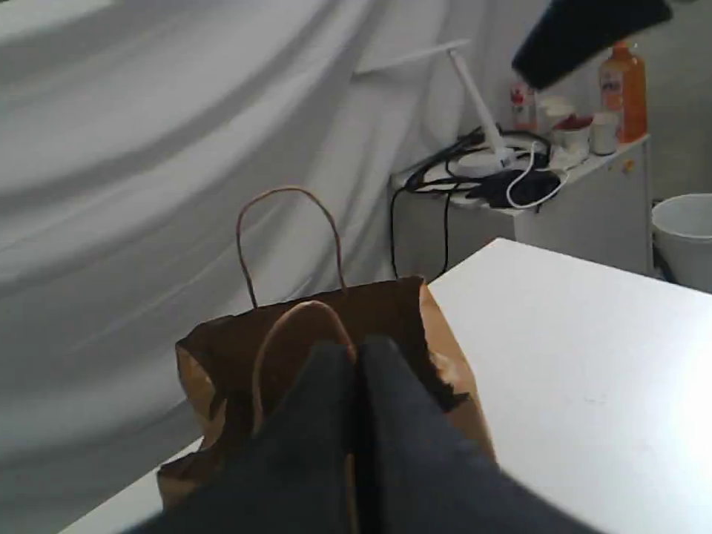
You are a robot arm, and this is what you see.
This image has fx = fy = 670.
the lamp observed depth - 1.66 metres
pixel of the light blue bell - light blue bell not found
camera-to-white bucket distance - 1.95 metres
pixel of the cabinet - (585, 208)
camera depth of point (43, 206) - 1.08 metres
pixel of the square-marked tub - not in frame
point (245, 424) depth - 0.45 metres
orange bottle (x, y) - (623, 93)
